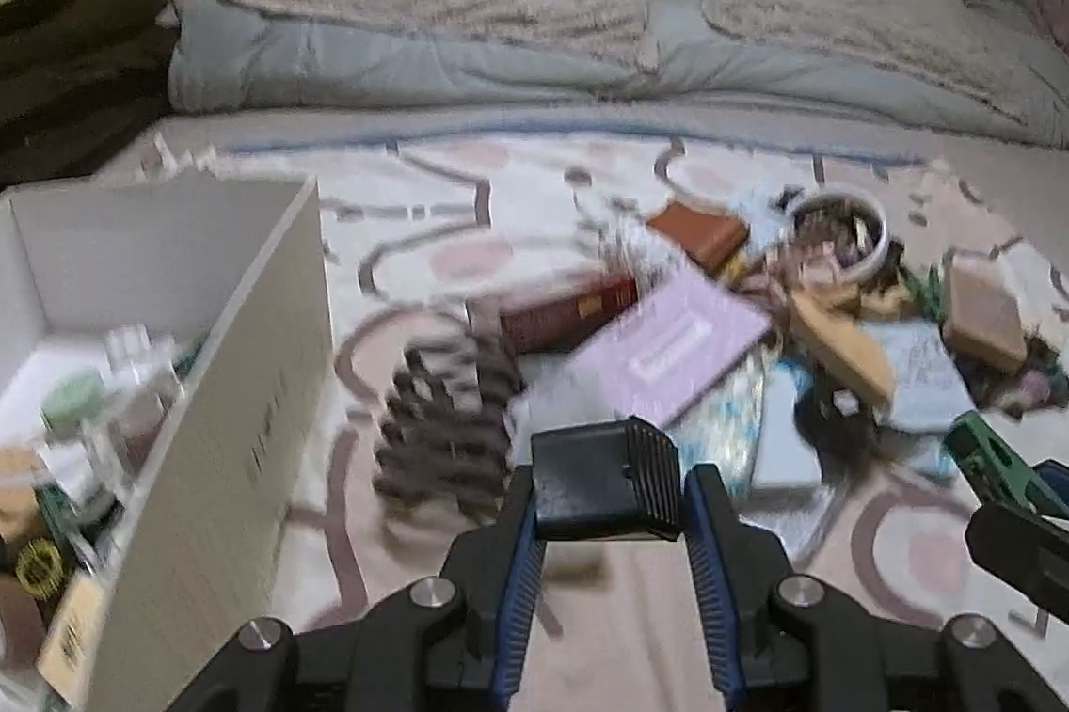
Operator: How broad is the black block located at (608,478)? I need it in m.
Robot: Around 0.030 metres
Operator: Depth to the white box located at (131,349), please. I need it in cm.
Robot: Around 23.6 centimetres
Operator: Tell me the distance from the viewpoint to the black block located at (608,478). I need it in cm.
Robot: Around 10.7 centimetres
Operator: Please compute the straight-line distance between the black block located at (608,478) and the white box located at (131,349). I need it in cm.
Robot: Around 29.3 centimetres
